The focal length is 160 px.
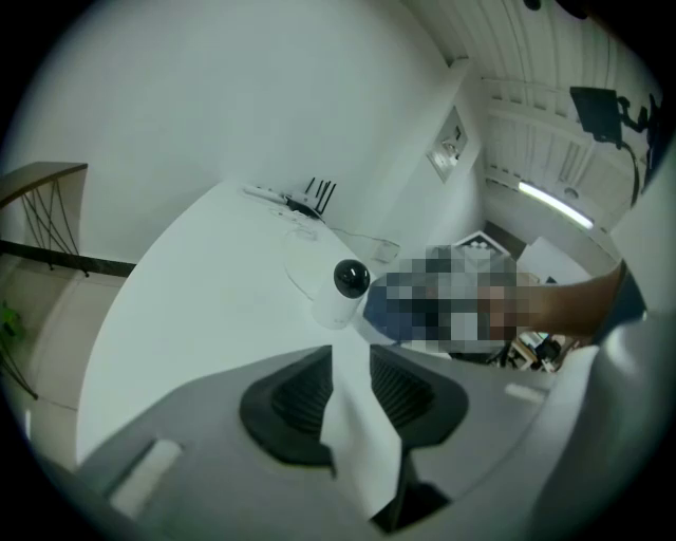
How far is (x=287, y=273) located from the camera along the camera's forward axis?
1.076ft

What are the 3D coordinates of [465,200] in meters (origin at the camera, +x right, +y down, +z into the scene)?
(1.873, -1.049, 1.998)

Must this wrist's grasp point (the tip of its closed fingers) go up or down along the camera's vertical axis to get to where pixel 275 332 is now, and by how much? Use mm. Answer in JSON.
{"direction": "down", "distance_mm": 34}

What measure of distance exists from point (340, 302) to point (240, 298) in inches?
6.02

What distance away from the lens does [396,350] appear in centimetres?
9.7

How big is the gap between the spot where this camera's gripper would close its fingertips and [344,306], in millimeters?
128

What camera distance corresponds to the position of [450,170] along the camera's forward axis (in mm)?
1211

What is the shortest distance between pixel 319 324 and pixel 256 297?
11.1 centimetres

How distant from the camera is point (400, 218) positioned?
1273mm

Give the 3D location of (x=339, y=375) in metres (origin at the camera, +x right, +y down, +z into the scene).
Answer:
(-0.006, 0.142, 0.186)

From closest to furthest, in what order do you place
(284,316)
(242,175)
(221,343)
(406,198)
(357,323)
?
1. (221,343)
2. (284,316)
3. (357,323)
4. (242,175)
5. (406,198)

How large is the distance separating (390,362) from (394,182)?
1315mm

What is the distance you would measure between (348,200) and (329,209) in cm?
17.0

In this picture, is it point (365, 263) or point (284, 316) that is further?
point (365, 263)

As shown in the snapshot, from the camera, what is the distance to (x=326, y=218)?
1174 mm

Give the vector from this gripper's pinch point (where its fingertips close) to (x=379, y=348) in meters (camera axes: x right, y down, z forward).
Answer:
(0.017, 0.002, -0.008)

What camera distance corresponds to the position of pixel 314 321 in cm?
25.1

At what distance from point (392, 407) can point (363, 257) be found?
1.28 metres

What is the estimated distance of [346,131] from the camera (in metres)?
0.85

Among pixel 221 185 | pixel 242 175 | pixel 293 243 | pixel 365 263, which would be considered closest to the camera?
pixel 293 243

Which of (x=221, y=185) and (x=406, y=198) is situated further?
(x=406, y=198)

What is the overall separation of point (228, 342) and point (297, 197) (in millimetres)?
802

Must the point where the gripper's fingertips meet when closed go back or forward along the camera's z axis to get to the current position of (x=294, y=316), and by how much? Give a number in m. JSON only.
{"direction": "forward", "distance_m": 0.129}

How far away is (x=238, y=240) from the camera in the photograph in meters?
0.33

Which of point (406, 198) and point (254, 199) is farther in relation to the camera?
point (406, 198)

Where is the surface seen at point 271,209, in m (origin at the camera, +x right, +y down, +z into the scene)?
(-0.319, -0.259, 0.647)

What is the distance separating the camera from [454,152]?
1090 mm
